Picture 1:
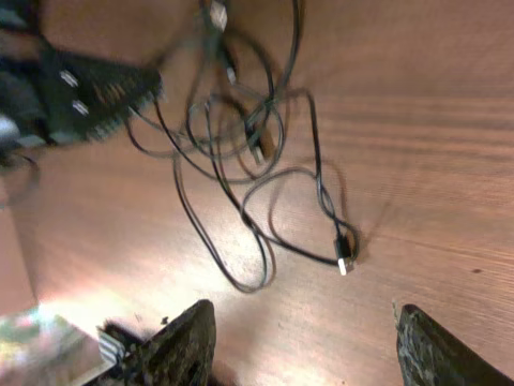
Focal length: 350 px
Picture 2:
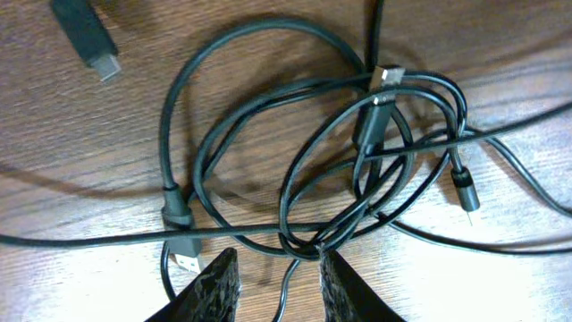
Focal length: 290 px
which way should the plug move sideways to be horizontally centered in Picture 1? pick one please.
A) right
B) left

B

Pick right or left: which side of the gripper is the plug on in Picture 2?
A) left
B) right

B

